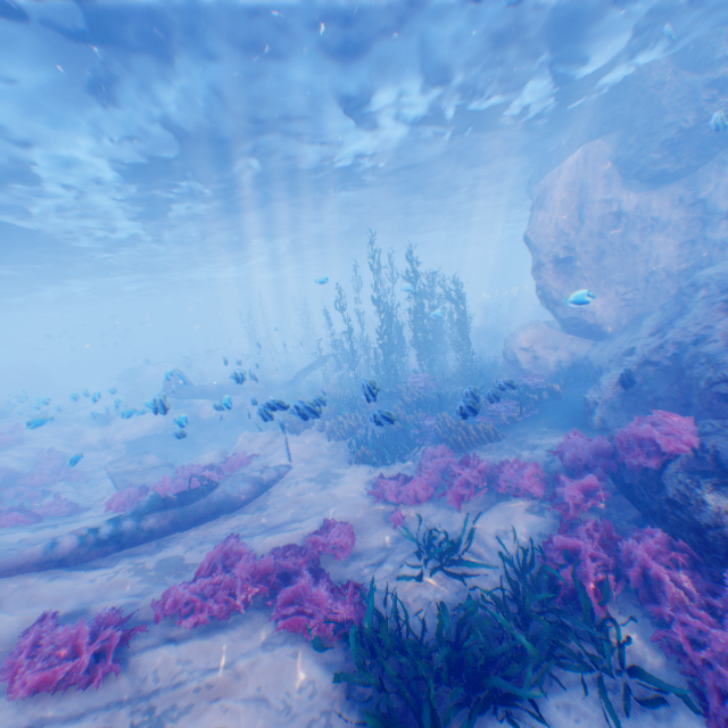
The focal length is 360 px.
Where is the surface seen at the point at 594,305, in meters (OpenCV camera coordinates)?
(9.21, -2.34, 14.55)

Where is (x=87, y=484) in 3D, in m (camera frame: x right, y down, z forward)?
(-12.97, 5.62, 17.05)

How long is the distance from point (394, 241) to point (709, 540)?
1597 inches

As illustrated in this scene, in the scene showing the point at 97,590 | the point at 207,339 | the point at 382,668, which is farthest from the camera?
the point at 207,339

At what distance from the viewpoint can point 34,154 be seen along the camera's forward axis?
13508mm

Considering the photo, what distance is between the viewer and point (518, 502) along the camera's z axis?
8.00 m

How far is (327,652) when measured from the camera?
550cm

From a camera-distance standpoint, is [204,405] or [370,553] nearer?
[370,553]

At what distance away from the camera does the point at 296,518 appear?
9734 millimetres

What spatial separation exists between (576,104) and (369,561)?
2048 centimetres

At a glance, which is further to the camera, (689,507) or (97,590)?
(97,590)

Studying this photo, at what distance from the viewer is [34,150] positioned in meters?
13.3

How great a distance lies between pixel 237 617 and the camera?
622cm

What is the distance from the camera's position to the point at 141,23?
29.0 ft

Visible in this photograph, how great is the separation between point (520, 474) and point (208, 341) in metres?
65.2

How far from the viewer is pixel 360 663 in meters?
4.88

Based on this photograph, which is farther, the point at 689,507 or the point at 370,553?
the point at 370,553

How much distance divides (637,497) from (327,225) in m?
28.6

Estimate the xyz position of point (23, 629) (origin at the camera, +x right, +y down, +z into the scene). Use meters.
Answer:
(-4.90, 3.82, 5.23)

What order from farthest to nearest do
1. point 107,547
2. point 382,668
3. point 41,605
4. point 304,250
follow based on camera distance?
point 304,250 → point 107,547 → point 41,605 → point 382,668

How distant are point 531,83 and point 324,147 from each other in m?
8.76

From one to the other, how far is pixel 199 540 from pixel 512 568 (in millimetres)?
7033

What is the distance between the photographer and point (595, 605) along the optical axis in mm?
5230
